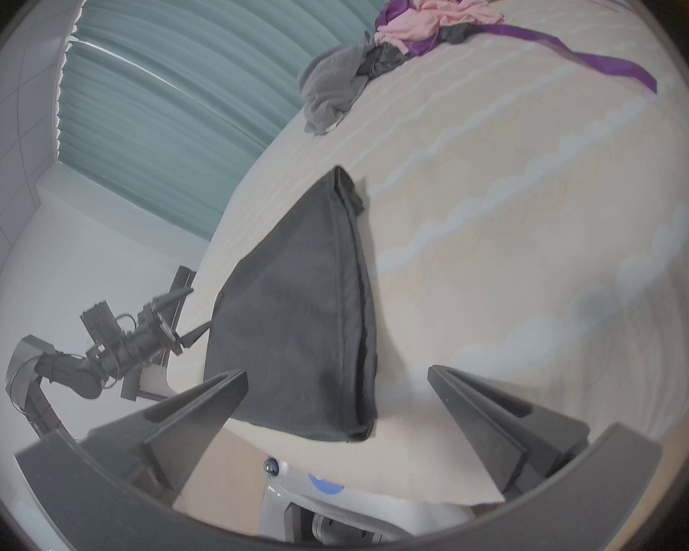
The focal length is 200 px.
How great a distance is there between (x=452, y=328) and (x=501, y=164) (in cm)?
10.6

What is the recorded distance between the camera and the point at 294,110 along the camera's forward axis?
4.039 feet

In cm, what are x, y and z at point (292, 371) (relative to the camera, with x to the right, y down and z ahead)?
(-3.6, 6.6, 12.8)

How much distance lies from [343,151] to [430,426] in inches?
11.90

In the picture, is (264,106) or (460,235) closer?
(460,235)

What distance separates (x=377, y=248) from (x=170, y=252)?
9.159ft

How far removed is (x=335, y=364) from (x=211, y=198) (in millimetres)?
2438

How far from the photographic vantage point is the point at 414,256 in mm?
121

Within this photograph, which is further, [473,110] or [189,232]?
[189,232]

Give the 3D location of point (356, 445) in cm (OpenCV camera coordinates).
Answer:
(0.8, 9.5, 9.2)

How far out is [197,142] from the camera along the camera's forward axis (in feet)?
4.29

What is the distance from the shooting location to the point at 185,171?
1.51m

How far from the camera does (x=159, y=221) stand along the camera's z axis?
1885mm

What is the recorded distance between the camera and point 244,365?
0.17m

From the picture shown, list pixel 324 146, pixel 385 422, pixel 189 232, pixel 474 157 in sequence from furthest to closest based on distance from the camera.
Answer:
pixel 189 232 → pixel 324 146 → pixel 474 157 → pixel 385 422

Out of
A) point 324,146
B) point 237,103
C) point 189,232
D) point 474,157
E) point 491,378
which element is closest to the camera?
point 491,378

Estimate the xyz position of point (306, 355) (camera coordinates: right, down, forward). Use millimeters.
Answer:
(-25, 53, 127)

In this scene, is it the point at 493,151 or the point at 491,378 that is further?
the point at 493,151

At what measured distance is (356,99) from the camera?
0.33 meters

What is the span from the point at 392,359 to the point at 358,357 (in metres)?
0.02

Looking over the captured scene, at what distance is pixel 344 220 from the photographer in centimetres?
15.7

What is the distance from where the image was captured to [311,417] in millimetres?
104

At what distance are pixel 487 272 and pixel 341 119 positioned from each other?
15.26 inches
